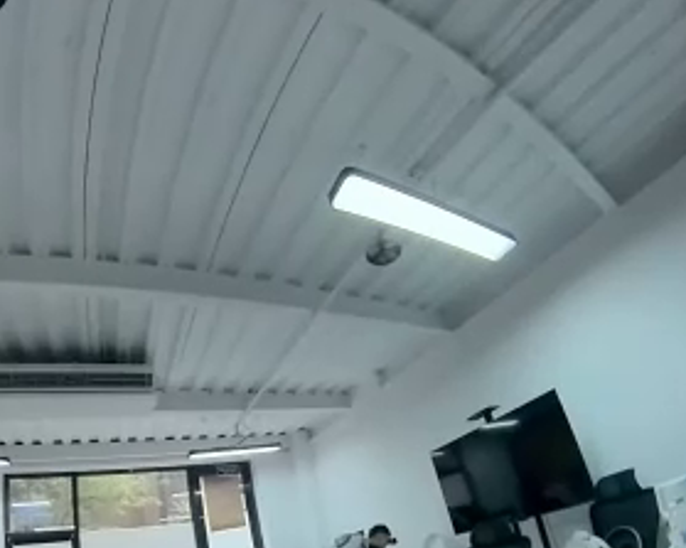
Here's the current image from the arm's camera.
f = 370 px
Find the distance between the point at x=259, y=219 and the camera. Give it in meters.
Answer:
~2.3m
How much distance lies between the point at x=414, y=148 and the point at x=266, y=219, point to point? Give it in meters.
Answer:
~0.9m
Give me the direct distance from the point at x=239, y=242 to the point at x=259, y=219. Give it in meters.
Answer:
~0.2m
